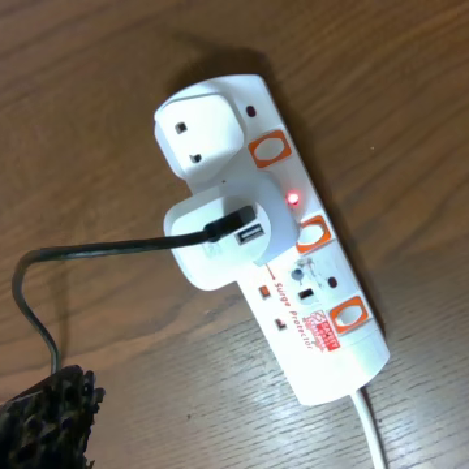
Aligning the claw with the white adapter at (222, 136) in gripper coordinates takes 3.8 cm left and 2.2 cm up.
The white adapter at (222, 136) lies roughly 17.3 cm from the fingertips.
